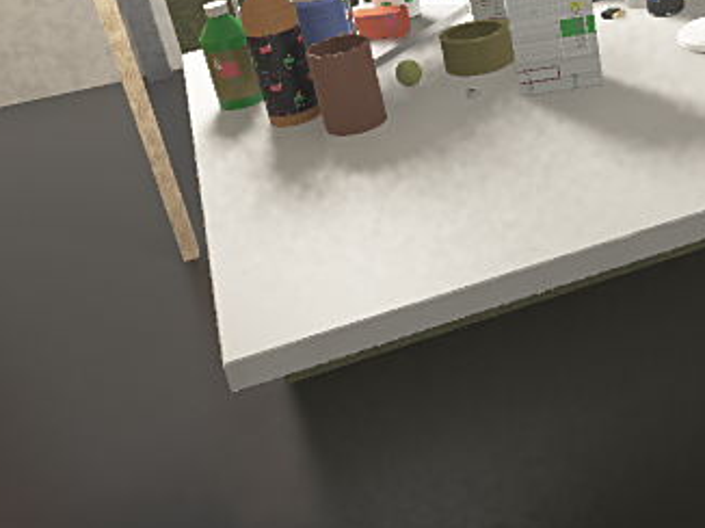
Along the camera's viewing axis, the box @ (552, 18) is 1.2 m out.
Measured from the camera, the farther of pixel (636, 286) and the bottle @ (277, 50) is pixel (636, 286).
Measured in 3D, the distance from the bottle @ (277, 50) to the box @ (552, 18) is 0.3 m.
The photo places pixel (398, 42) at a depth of 1.5 m.
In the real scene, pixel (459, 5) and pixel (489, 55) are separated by 0.3 m, point to point.
